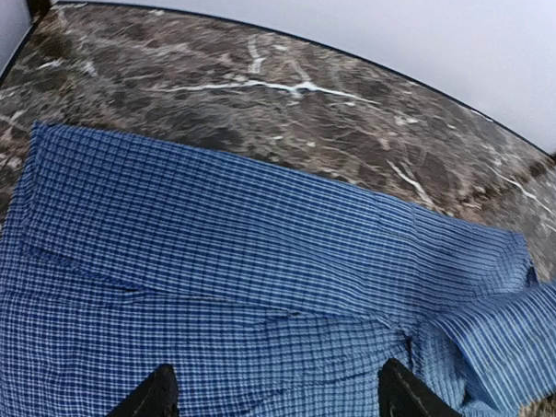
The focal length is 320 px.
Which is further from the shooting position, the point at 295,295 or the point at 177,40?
the point at 177,40

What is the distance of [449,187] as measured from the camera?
1.281 ft

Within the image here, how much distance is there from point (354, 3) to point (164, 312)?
431mm

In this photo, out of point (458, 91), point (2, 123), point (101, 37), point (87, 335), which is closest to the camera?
point (87, 335)

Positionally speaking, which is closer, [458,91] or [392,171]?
[392,171]

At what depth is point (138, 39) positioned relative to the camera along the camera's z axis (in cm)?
30.6

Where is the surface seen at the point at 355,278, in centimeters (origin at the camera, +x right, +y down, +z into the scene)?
(7.1, 6.3, 27.6)

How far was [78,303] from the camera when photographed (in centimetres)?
20.1

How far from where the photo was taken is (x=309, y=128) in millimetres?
338

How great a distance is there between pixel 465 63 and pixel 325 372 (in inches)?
20.31

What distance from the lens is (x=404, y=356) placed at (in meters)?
0.265

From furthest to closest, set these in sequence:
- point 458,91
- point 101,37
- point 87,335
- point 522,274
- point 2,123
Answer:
1. point 458,91
2. point 522,274
3. point 101,37
4. point 2,123
5. point 87,335

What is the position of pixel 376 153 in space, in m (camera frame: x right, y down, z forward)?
(0.118, -0.066, 0.360)

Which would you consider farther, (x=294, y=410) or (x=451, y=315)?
(x=451, y=315)

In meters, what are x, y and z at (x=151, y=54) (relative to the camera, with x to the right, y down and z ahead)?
(-0.140, -0.172, 0.304)

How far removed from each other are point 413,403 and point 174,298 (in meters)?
0.201

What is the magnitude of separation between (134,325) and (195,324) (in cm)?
4.7

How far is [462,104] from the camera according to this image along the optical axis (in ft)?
1.666

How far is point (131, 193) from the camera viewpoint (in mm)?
238

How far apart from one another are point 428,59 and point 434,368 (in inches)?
17.82

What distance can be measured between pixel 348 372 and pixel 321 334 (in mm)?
42

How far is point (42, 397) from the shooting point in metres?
0.162

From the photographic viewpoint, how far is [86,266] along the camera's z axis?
0.211 metres
